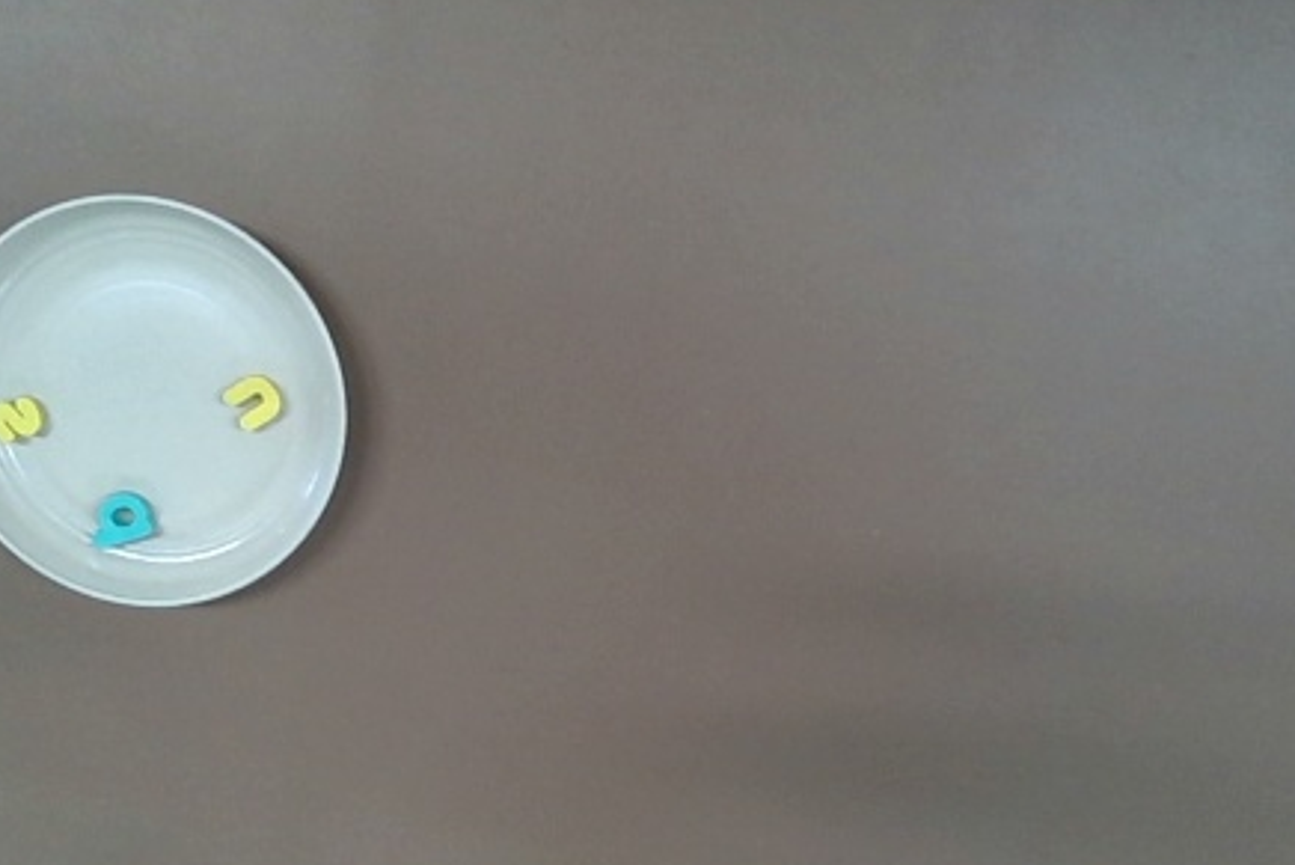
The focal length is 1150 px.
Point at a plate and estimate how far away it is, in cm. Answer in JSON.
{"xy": [138, 387], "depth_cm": 56.7}
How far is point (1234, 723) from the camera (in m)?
0.619
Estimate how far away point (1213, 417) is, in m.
0.576
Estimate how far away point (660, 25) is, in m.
0.529
